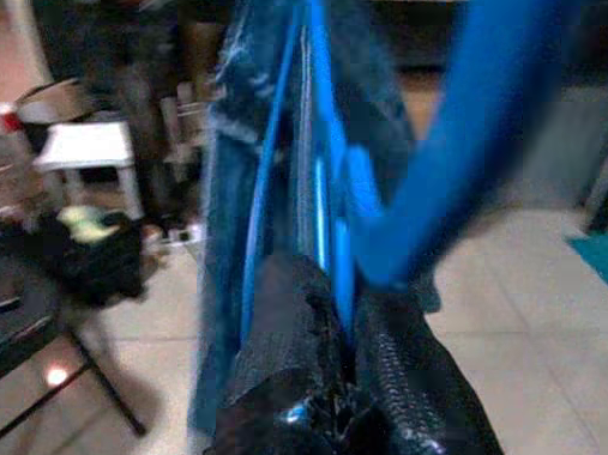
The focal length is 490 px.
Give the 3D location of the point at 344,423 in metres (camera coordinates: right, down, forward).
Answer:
(0.005, 0.024, 0.059)

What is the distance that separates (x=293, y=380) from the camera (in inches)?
2.39

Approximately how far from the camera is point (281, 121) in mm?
165

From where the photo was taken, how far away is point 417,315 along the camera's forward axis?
7.4 centimetres

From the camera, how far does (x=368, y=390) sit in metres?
0.062

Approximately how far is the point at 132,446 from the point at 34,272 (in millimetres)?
372

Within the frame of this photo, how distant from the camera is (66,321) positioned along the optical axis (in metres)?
0.791

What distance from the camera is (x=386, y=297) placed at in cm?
7.5

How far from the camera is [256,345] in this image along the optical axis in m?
0.067

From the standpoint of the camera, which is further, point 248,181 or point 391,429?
point 248,181

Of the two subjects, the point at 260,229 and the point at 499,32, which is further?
the point at 260,229

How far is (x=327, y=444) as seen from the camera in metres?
0.057

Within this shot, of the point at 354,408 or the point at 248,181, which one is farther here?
the point at 248,181

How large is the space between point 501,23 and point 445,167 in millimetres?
19

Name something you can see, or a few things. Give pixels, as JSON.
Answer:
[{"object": "blue hanger", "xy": [486, 128]}]

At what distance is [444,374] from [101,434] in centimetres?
101.6

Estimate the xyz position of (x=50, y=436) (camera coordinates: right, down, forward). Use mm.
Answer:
(-483, 399, 911)
